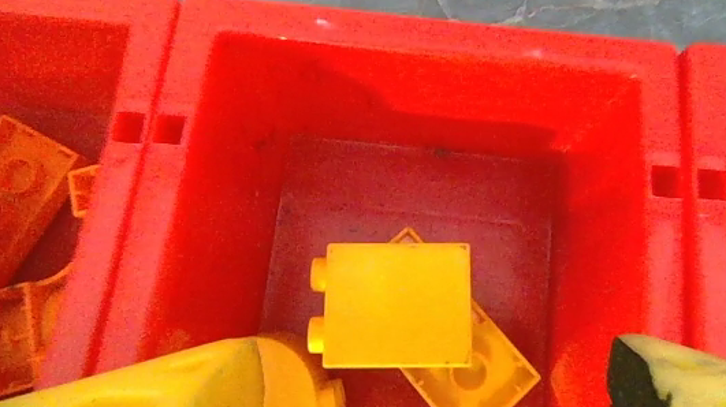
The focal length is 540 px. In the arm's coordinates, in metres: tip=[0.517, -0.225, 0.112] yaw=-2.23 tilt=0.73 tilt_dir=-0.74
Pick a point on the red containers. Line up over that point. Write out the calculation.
Red containers: at (404, 63)
Going straight down, the gripper lands at: (419, 349)
Gap right in the picture ≈ -0.004 m
Gap up in the picture ≈ 0.068 m
Picture right, in the arm's axes = (cos(yaw), sin(yaw)) = (cos(-2.23), sin(-2.23)) = (-0.612, -0.790)
Picture up, in the arm's axes = (-sin(yaw), cos(yaw)) = (0.790, -0.612)
Move = gap right × picture right + gap up × picture up = -0.004 × (-0.612, -0.790) + 0.068 × (0.790, -0.612) = (0.056, -0.038) m
Target = tip + move = (0.517, -0.225) + (0.056, -0.038) = (0.573, -0.263) m
Distance to move = √(0.056² + (-0.038)²) = 0.068 m
Lined up before moving (within 0.02 m)? 0.068 ≥ 0.02, so no
